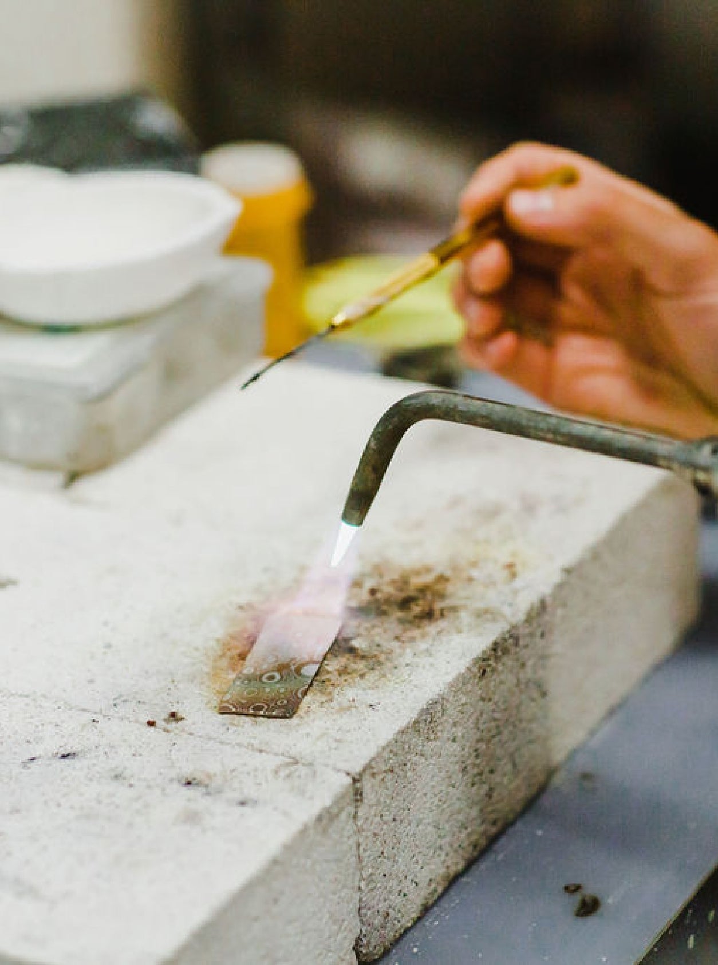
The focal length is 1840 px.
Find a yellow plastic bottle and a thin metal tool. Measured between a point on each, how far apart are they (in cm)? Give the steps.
Yellow plastic bottle: pixel (267, 227), depth ≈ 96.1 cm
Thin metal tool: pixel (416, 272), depth ≈ 72.2 cm
Difference in the image plane ≈ 8.7 cm
Depth difference = 96.1 - 72.2 = 23.9 cm
Total distance = sqrt(difference in the image plane^2 + depth difference^2) = sqrt(8.7^2 + 23.9^2) = 25.4 cm
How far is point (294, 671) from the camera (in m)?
0.61
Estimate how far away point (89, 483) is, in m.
0.73
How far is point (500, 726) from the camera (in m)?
0.63
